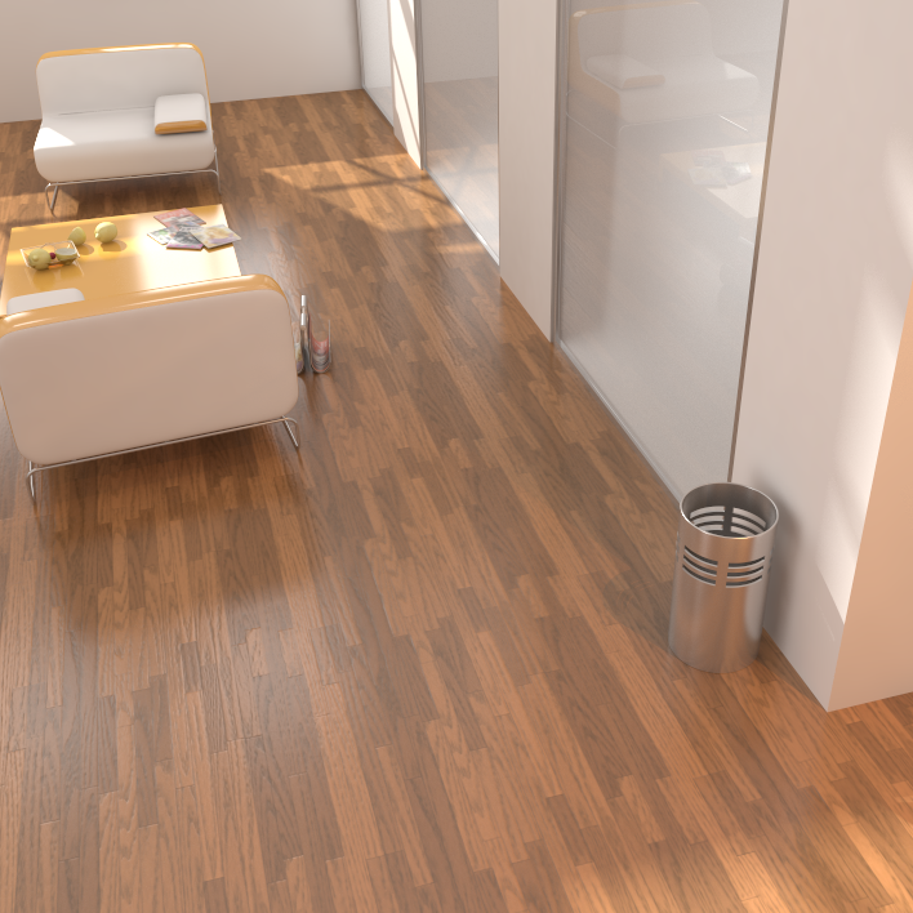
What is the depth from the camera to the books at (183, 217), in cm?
553.8
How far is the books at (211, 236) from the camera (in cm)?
533.1
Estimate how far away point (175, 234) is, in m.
5.392
